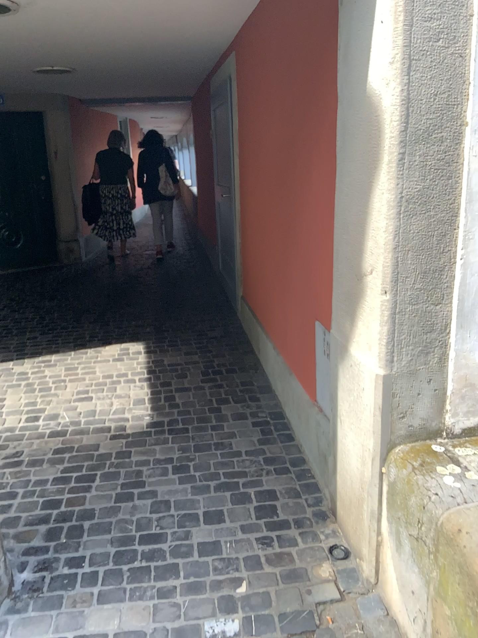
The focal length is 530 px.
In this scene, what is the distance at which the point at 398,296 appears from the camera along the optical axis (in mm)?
1513

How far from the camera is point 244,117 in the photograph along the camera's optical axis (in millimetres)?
3689

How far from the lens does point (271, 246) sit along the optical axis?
10.3ft

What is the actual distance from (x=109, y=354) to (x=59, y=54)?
2287 millimetres

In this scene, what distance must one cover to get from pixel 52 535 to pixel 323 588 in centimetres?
106

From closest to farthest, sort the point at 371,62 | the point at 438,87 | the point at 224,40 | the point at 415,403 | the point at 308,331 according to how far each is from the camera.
the point at 438,87
the point at 371,62
the point at 415,403
the point at 308,331
the point at 224,40

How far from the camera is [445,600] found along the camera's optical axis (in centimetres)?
134

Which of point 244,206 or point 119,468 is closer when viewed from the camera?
point 119,468

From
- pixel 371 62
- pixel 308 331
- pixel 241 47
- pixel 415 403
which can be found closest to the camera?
pixel 371 62

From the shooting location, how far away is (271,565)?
194 cm

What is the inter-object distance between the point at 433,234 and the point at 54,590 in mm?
1696

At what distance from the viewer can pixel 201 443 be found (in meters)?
2.72

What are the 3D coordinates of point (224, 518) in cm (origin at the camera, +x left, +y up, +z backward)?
(6, -84, -218)

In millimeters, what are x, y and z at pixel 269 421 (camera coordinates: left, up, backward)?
(-170, -600, -2936)

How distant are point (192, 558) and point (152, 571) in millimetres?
151

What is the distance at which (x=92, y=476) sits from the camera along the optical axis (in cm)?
246

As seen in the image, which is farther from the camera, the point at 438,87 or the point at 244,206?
the point at 244,206

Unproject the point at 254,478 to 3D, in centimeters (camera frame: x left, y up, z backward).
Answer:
(-7, -76, -242)

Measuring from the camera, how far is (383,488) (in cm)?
164

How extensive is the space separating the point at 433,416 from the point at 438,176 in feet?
2.36

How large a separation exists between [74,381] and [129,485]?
1.28 m

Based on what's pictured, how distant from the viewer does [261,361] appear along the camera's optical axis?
3.62m

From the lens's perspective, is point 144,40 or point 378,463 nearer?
point 378,463
